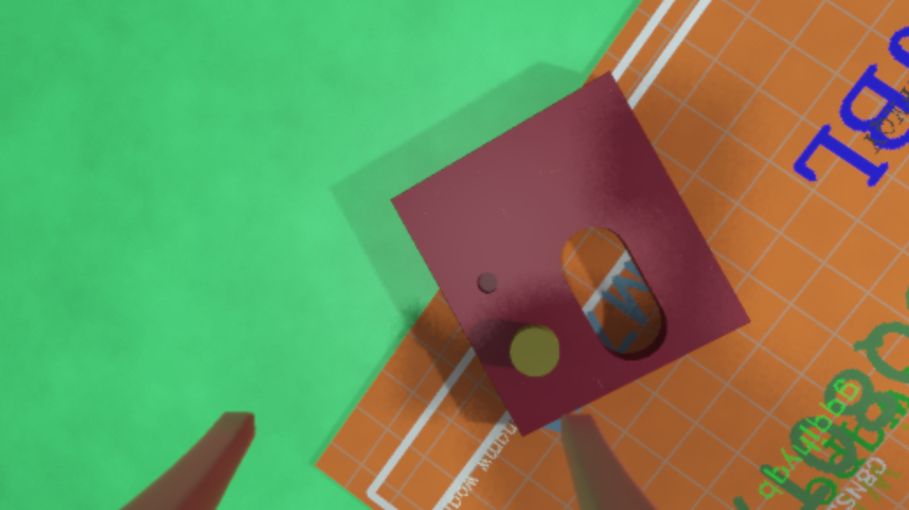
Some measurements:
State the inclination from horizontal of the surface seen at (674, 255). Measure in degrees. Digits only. 0
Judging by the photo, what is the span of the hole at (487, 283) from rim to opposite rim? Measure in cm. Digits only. 0.9
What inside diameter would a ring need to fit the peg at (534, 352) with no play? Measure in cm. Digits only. 2.1
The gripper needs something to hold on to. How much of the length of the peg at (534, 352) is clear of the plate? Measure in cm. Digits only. 1.2
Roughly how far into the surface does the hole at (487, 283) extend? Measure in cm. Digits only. 0.9
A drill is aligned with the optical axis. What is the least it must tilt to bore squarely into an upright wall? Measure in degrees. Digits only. 83
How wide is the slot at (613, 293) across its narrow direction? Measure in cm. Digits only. 3.0
